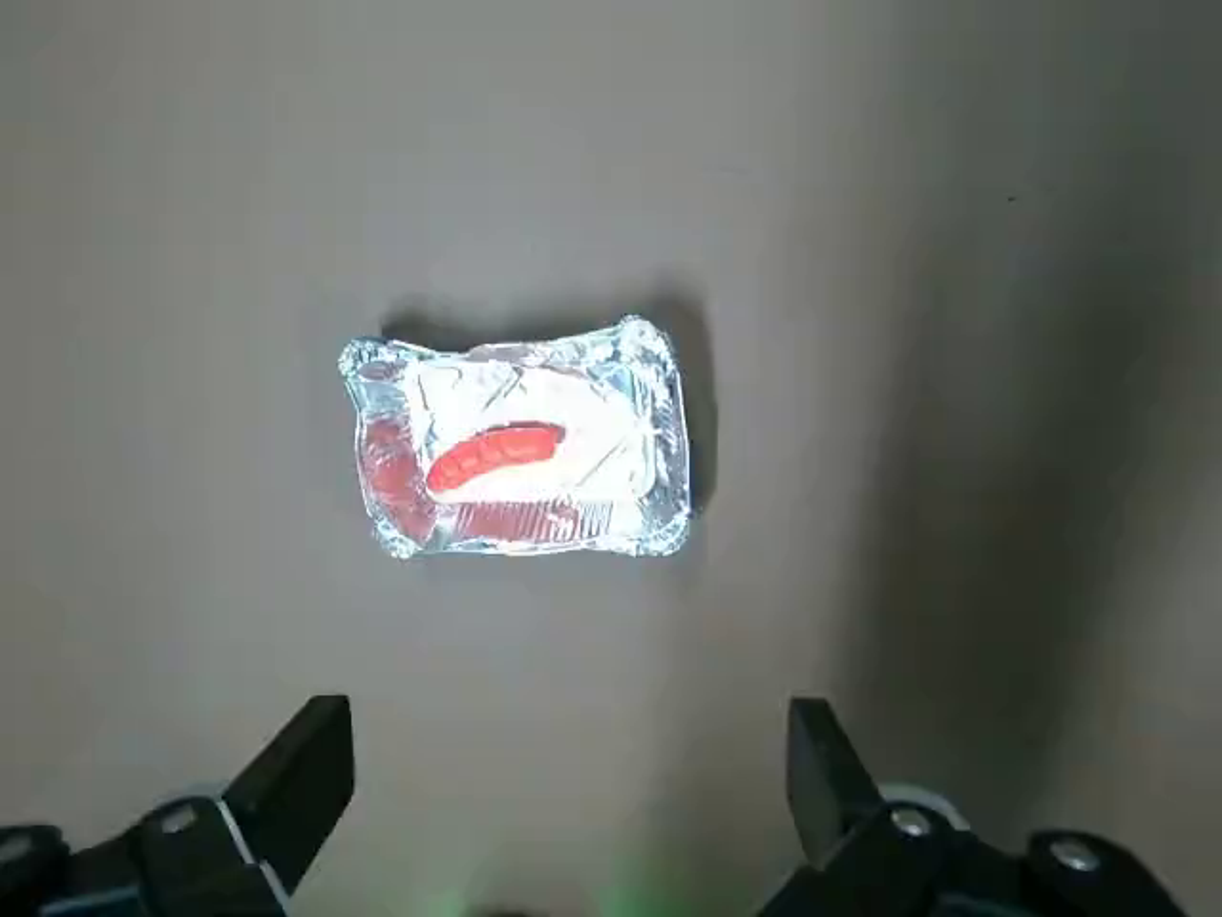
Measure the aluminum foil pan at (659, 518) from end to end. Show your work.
Actual span ≈ 22.9 cm
Edge pixels: (356, 460), (687, 432)
Span in the image = √((687 - 356)² + (460 - 432)²) = 332 px
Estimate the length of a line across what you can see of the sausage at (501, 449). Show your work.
Actual span ≈ 10.7 cm
Edge pixels: (427, 472), (564, 430)
Span in the image = √((564 - 427)² + (472 - 430)²) = 143 px
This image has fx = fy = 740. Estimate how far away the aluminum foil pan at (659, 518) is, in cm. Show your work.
Distance = focal length × actual span / span in the image = 740 × 22.9 / 332 = 51.0 cm
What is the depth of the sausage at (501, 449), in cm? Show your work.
Distance = focal length × actual span / span in the image = 740 × 10.7 / 143 = 55.4 cm
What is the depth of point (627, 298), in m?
0.495
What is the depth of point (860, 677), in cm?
55.3
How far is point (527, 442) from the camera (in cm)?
51.7
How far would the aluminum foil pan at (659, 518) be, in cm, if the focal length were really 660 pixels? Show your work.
Distance = focal length × actual span / span in the image = 660 × 22.9 / 332 = 45.5 cm
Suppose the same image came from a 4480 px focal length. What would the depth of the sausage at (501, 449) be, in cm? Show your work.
Distance = focal length × actual span / span in the image = 4480 × 10.7 / 143 = 335.2 cm
